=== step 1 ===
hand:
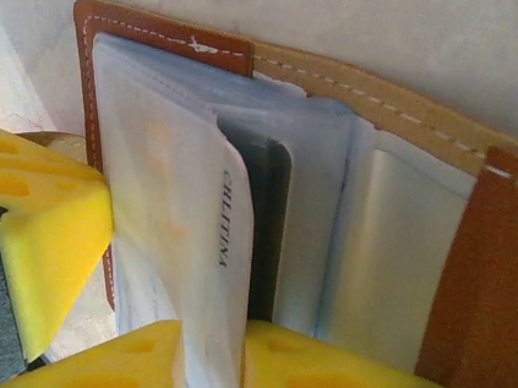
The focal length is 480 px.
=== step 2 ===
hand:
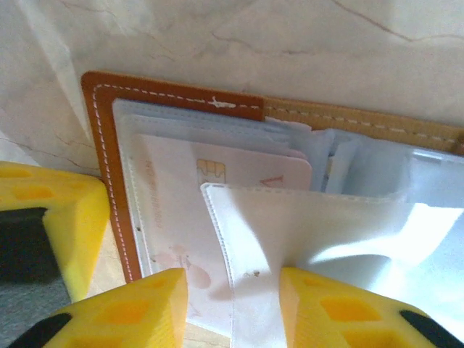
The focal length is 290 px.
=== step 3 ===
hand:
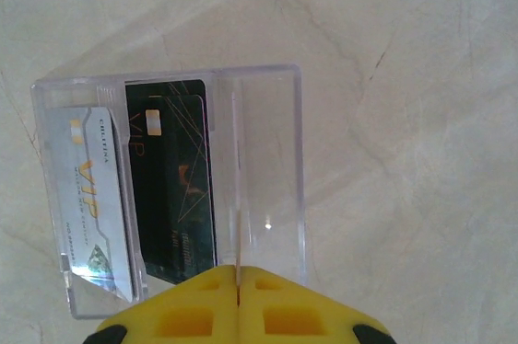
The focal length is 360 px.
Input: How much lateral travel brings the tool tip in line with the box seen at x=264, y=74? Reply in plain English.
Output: Laterally, the box seen at x=264, y=74 lies away from the gripper tips by 1.5 centimeters to the right.
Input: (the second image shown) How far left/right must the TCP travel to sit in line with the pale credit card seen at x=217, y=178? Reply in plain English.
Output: To line the gripper up with the pale credit card seen at x=217, y=178, it needs to move 0.5 centimeters to the left.
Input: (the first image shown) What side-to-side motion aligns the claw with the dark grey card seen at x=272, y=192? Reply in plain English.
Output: The left/right displacement of the dark grey card seen at x=272, y=192 relative to the tool tip is 1.0 centimeters to the right.
